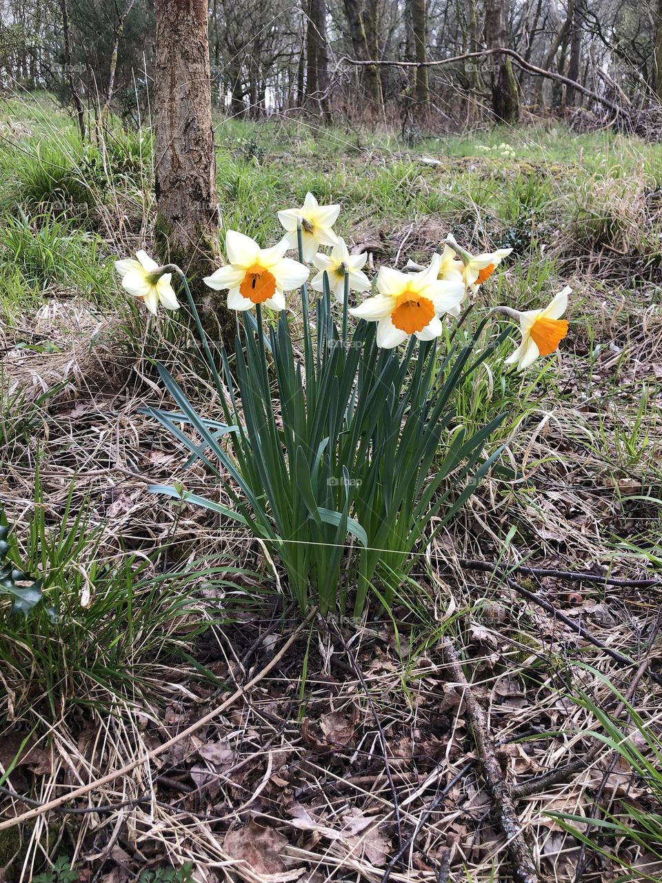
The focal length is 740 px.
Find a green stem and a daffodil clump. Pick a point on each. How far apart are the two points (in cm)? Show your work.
Green stem: at (201, 334), depth ~ 62.7 cm
Daffodil clump: at (342, 402), depth ~ 64.2 cm
Offset across the image ~ 13.2 cm
Depth offset = 64.2 - 62.7 = 1.5 cm
Straight-line distance = sqrt(offset across the image**2 + depth offset**2) = sqrt(13.2**2 + 1.5**2) = 13.3 cm
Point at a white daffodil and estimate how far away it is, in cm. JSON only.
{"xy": [409, 305], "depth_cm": 59.0}
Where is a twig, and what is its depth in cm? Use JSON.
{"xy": [380, 734], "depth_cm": 64.6}
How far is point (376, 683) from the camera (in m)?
0.69
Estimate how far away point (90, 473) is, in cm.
88.1
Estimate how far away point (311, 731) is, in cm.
65.7
